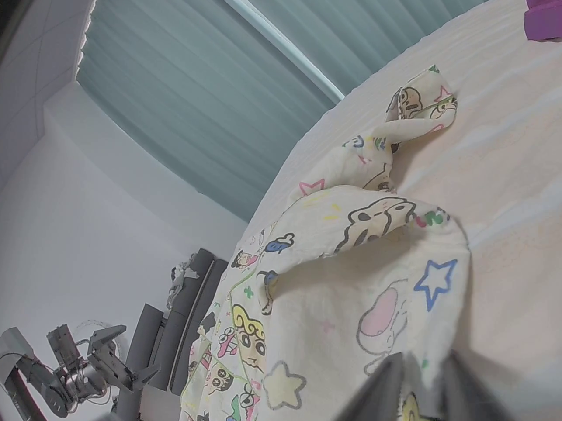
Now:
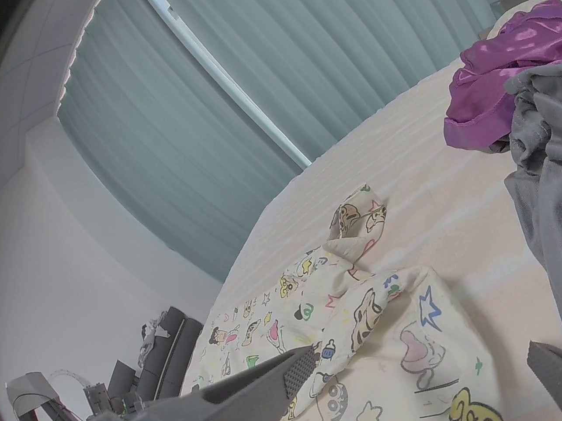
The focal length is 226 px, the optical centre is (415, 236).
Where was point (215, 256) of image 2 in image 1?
[244, 198]
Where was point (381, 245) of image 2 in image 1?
[458, 128]
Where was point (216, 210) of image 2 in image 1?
[247, 151]
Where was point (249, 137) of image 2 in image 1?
[281, 73]
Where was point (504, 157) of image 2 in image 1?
out of view
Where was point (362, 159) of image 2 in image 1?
[412, 73]
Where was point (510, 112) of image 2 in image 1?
out of view
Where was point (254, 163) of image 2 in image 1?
[286, 100]
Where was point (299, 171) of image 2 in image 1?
[333, 108]
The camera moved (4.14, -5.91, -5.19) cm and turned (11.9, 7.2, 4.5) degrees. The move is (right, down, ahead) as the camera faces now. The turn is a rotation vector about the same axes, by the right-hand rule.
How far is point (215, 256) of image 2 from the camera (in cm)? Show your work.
In image 1: (244, 198)
Lens distortion: too large to triangulate
Depth: about 164.0 cm
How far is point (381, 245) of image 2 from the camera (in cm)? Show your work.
In image 1: (458, 128)
Lens distortion: too large to triangulate
Depth: about 23.4 cm
